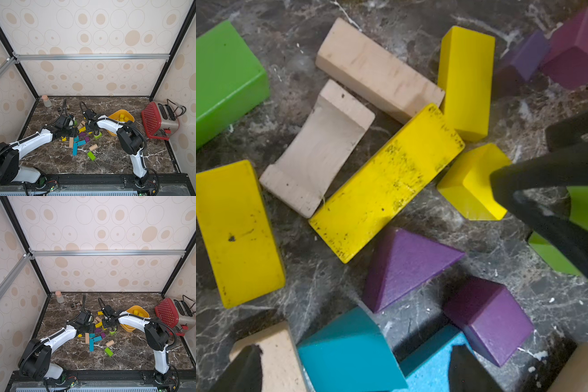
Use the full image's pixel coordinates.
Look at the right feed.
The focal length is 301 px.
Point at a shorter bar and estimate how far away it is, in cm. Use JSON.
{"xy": [235, 231], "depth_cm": 13.5}
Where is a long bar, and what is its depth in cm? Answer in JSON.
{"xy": [386, 182], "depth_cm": 16.0}
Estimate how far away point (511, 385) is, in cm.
19.0
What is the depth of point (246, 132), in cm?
16.8
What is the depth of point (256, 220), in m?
0.14
